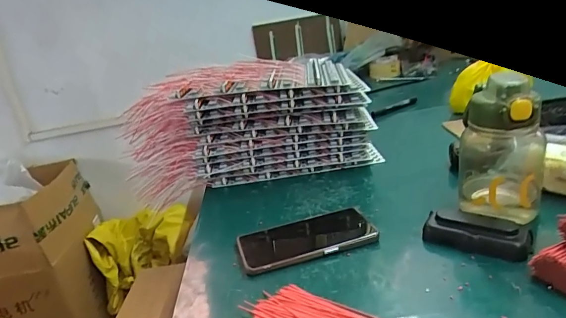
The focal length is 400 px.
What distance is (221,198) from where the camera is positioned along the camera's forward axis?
669mm

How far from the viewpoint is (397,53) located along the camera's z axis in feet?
3.470

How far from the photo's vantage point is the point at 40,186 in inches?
51.09

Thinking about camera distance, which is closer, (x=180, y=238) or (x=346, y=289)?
(x=346, y=289)

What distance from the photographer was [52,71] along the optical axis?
48.85 inches

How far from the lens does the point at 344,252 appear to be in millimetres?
452

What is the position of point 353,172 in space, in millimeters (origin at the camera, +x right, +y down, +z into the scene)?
(115, 22, 645)

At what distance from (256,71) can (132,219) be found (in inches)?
39.45

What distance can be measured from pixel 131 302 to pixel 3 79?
0.937 meters

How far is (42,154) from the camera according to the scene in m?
1.342

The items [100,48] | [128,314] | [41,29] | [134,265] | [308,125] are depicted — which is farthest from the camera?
[134,265]

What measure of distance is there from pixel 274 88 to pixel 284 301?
0.341 metres

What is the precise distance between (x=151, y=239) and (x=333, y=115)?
1.018 m

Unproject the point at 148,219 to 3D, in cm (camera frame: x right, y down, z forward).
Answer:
(-48.1, 21.8, 141.7)

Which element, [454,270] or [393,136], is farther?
[393,136]

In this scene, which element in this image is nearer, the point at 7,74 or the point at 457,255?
the point at 457,255

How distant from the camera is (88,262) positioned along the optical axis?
4.297 feet

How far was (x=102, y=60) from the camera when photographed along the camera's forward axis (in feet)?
3.538

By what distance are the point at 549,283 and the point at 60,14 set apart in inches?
51.99

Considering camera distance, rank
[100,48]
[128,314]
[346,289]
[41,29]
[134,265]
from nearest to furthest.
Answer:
1. [346,289]
2. [128,314]
3. [100,48]
4. [41,29]
5. [134,265]

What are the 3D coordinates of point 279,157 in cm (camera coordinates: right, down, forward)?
(-0.6, -0.2, 64.9)

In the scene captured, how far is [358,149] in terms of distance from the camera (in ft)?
2.115

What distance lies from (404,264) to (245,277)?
0.173 metres
